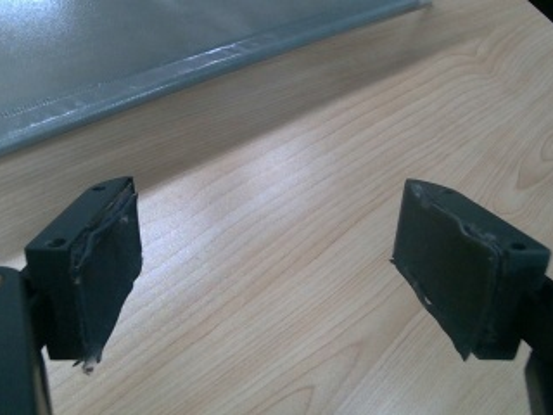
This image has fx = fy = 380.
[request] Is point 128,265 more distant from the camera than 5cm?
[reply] Yes
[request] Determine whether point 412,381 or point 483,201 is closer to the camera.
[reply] Point 412,381
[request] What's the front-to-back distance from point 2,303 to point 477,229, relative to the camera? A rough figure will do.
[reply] 2cm
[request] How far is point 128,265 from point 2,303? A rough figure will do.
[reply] 4cm
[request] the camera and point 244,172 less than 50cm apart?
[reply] Yes
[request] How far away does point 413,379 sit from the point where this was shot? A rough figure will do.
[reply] 22cm
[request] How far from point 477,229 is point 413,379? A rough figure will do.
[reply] 17cm
